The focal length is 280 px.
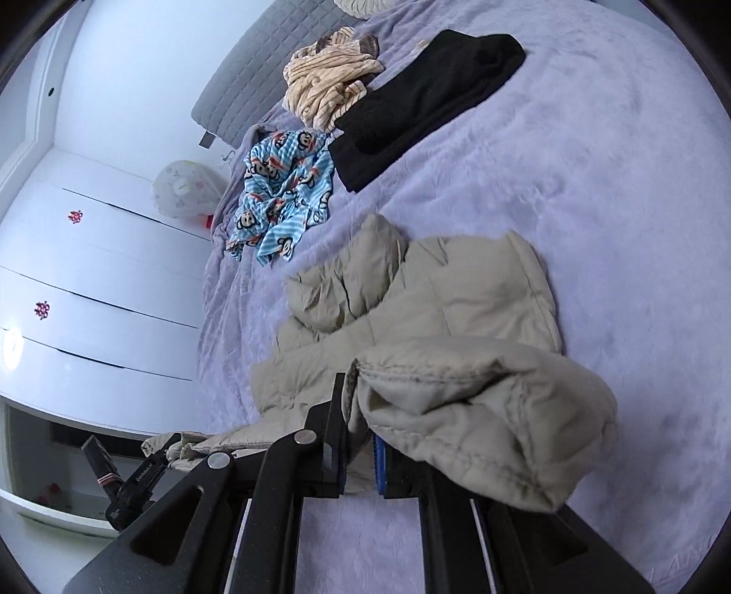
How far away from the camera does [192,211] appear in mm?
1740

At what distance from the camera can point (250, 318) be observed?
0.735 m

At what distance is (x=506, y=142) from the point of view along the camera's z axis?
307mm

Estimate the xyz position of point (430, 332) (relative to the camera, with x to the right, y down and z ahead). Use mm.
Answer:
(78, 23, 291)

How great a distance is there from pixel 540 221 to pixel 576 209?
5.0 centimetres

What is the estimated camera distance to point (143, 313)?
1507 mm

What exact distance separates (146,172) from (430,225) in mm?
2413

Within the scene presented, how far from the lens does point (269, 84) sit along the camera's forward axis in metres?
1.055

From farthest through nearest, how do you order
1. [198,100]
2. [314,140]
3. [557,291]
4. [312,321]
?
[198,100] > [314,140] > [312,321] > [557,291]

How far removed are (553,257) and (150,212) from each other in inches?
96.72

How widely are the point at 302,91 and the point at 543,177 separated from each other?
32.14 inches

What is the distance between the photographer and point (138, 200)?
5.306 feet

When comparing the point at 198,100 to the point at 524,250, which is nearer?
the point at 524,250

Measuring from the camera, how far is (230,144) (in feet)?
4.558

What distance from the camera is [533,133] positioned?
27.6cm

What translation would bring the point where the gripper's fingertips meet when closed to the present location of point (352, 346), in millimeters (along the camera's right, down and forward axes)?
(-7, 9, 238)

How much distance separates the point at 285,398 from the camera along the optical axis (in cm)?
46.0

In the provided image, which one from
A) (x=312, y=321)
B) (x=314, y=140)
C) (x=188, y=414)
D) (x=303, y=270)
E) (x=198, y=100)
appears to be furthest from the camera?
(x=188, y=414)

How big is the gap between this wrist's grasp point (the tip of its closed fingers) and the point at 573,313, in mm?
233

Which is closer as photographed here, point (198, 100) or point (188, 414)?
point (198, 100)

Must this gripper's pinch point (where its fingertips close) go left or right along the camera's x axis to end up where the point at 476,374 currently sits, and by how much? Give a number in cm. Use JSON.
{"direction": "right", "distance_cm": 3.0}

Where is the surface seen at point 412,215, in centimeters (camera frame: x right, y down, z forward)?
(8.4, -14.5, 40.8)

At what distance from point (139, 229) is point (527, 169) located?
231.9 centimetres

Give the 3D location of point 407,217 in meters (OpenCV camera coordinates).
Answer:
(0.078, -0.145, 0.414)

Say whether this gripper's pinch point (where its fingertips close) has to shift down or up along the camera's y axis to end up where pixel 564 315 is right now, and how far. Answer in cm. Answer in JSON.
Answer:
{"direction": "up", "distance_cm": 3.2}

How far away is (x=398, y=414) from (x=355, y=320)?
0.339 m
